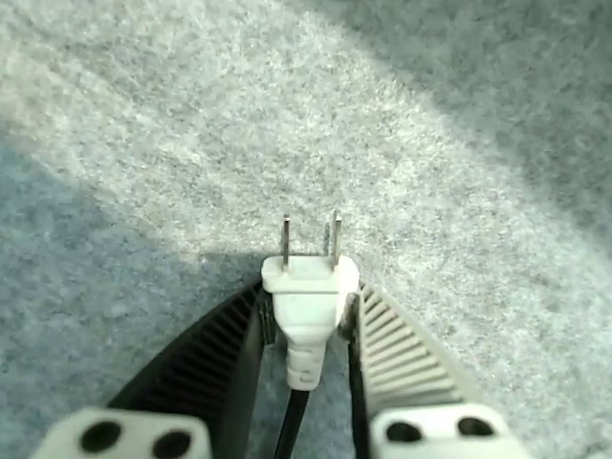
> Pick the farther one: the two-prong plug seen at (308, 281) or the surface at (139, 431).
The two-prong plug seen at (308, 281) is more distant.
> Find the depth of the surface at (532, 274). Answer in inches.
Maybe 5.1 inches.
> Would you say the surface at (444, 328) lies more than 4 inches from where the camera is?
Yes.
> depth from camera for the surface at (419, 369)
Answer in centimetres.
The depth is 9.0 centimetres.
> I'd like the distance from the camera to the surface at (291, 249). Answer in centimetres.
The camera is 12.4 centimetres from the surface at (291, 249).
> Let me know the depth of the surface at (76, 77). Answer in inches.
It's 4.2 inches away.
